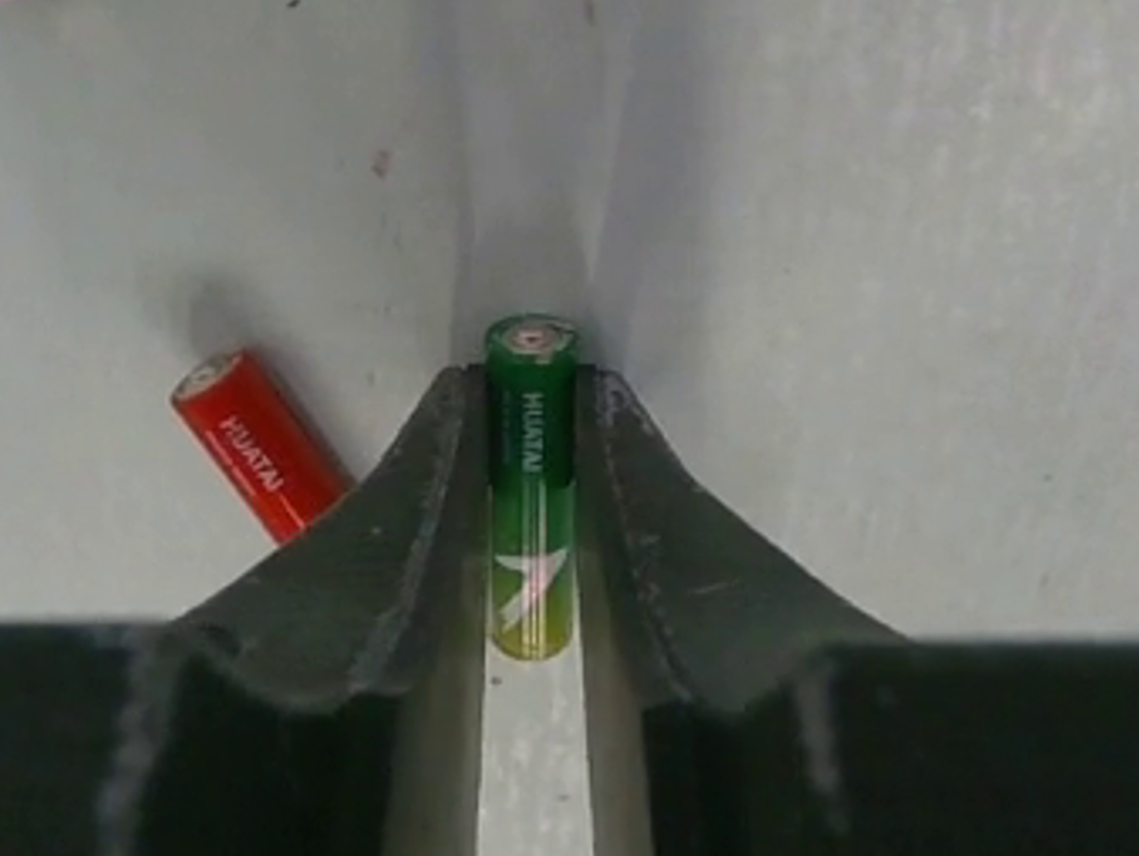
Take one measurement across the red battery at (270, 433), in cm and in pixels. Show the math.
Physical size ≈ 1.0 cm
Edge pixels: (224, 469), (296, 414)
Size in pixels = √((296 - 224)² + (469 - 414)²) = 91 px
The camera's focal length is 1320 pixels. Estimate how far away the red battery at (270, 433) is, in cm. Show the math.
Distance = focal length · physical size / size in pixels = 1320 · 1.0 / 91 = 14.5 cm
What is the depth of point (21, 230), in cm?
14.9
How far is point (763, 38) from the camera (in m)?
0.130
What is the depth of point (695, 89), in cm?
13.3
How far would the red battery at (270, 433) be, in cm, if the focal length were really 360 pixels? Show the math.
Distance = focal length · physical size / size in pixels = 360 · 1.0 / 91 = 4.0 cm
